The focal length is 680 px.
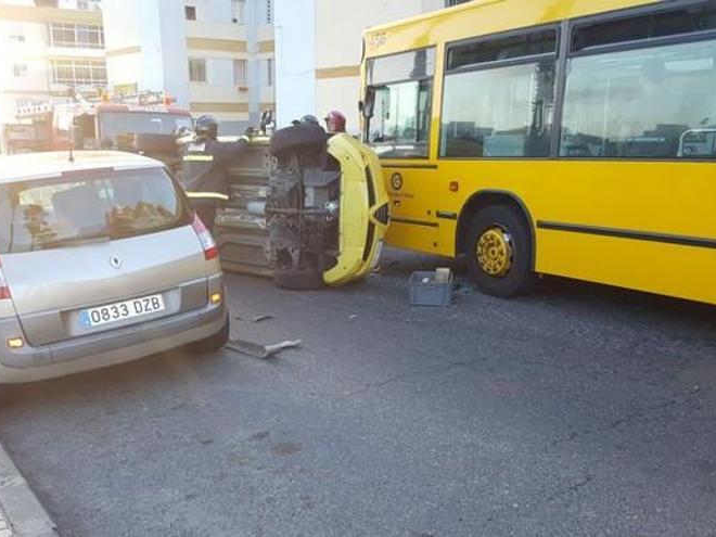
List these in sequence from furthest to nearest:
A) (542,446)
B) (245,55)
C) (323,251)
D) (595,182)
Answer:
(245,55) → (323,251) → (595,182) → (542,446)

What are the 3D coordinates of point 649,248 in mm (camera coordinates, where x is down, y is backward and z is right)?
(-165, -5862, 2450)

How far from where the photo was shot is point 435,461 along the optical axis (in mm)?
3672

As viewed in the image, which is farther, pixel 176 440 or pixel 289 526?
pixel 176 440

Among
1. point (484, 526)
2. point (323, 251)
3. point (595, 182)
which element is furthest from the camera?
point (323, 251)

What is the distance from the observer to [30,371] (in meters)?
4.16

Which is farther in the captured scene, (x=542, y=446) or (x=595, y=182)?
(x=595, y=182)

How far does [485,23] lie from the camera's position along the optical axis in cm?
714

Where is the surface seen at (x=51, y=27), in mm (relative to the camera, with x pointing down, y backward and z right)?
(-19356, -53696, -24620)

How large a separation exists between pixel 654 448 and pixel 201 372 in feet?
10.1

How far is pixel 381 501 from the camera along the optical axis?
10.8 ft

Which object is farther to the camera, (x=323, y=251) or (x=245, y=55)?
(x=245, y=55)

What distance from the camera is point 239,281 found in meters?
8.37

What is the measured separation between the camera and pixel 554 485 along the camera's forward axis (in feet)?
11.2

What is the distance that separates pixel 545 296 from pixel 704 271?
6.64ft

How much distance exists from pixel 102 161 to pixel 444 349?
3.01 m

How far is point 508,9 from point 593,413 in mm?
4356

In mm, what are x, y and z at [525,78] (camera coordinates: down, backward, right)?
(-1871, -6803, 1648)

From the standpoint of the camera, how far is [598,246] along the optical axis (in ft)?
20.4

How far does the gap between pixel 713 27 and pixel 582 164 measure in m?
1.46

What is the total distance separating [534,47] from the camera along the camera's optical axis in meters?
6.70

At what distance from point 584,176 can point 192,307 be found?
12.2 ft

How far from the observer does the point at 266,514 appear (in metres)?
3.18
